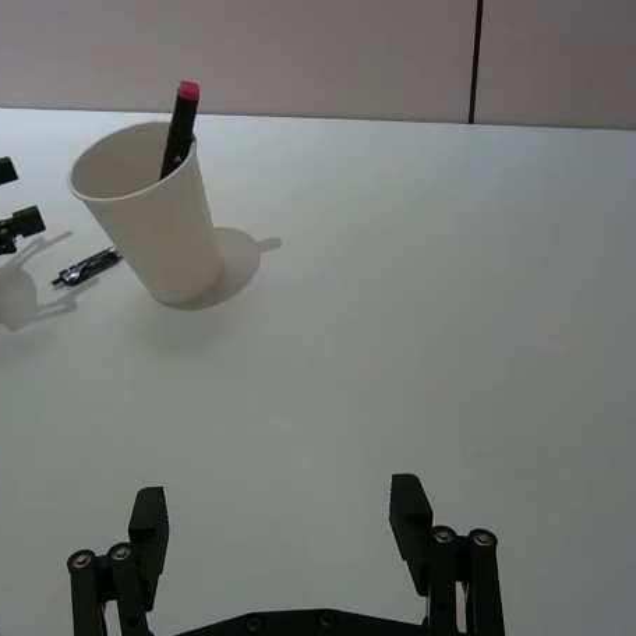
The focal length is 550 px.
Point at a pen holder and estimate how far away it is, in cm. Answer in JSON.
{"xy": [155, 219], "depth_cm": 35.2}
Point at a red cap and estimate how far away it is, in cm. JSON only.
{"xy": [190, 91], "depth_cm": 33.9}
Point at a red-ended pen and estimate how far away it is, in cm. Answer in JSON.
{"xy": [180, 135], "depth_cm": 35.5}
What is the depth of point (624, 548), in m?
0.27
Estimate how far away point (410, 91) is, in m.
0.50
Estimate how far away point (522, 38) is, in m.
0.42
